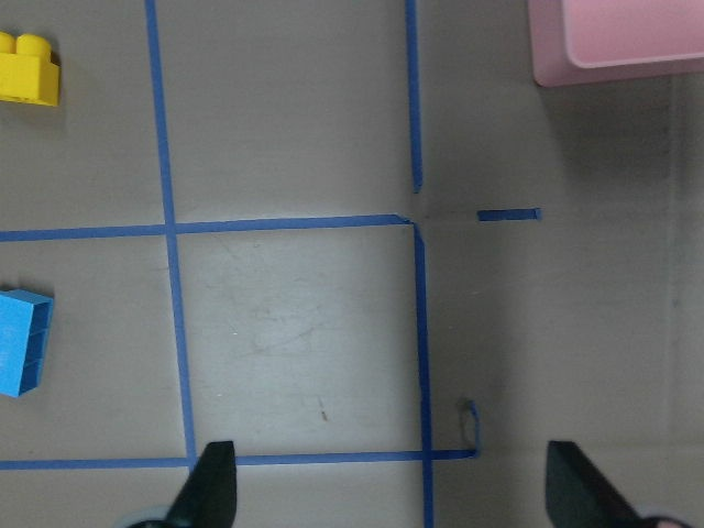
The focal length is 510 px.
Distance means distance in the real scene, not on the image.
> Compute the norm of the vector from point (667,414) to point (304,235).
398 mm
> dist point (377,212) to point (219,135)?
164 mm
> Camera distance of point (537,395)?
501 mm
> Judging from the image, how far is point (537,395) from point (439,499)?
147 mm
